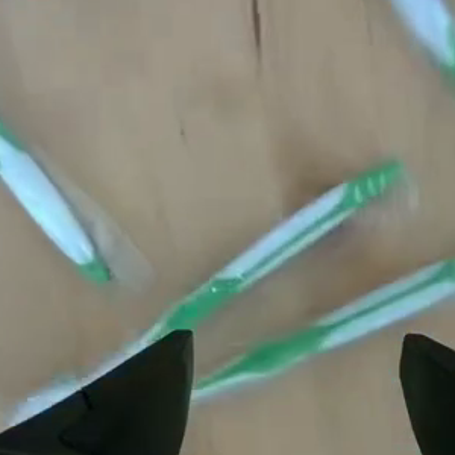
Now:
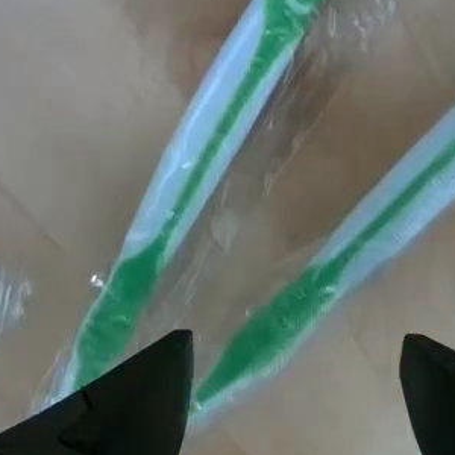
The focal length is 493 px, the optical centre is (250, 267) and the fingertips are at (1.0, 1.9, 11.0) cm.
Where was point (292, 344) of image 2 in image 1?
[286, 364]
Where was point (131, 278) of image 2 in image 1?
[221, 288]
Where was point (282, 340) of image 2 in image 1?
[279, 360]
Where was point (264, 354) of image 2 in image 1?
[261, 365]
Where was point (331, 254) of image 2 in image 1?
[330, 321]
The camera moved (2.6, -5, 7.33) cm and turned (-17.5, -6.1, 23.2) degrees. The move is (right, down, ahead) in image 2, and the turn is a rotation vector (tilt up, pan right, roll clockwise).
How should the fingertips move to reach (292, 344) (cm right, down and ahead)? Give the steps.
In image 1: (286, 364)
Lens distortion: small
With the camera's turn undone = (286, 364) rotated by (17.5, 6.1, -23.2) degrees = (343, 183)
Disparity in y = 183 - 344 = -161 px
Pixels from centre = 183 - 267 = -84 px
Depth = (focal length × move down - pixels from centre × move ahead) / disparity = (493 × (-5) - (-84) × 7.33) / (-161) = (-2465 - (-615.72)) / (-161) = -1849.28 / (-161) = 11.5 cm
Right of the camera = (x - centre x) × depth / focal length = (292 - 250) × 11.5 / 493 = 1.0 cm
Down from the camera = (y - centre y) × depth / focal length = (344 - 267) × 11.5 / 493 = 1.8 cm
From the fingertips = (right, down, depth) - fingertips = (1.0, 1.8, 11.5) - (1.0, 1.9, 11.0) = (0.0, -0.1, 0.5) cm
Between the fingers? yes
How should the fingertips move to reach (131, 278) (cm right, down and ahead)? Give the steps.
In image 1: (221, 288)
Lens distortion: small
With the camera's turn undone = (221, 288) rotated by (17.5, 6.1, -23.2) degrees = (252, 138)
Disparity in y = 138 - 278 = -140 px
Pixels from centre = 138 - 267 = -129 px
Depth = (focal length × move down - pixels from centre × move ahead) / disparity = (493 × (-5) - (-129) × 7.33) / (-140) = (-2465 - (-945.57)) / (-140) = -1519.43 / (-140) = 10.9 cm
Right of the camera = (x - centre x) × depth / focal length = (131 - 250) × 10.9 / 493 = -2.6 cm
Down from the camera = (y - centre y) × depth / focal length = (278 - 267) × 10.9 / 493 = 0.2 cm
From the fingertips = (right, down, depth) - fingertips = (-2.6, 0.2, 10.9) - (1.0, 1.9, 11.0) = (-3.6, -1.7, -0.1) cm
Between the fingers? maybe
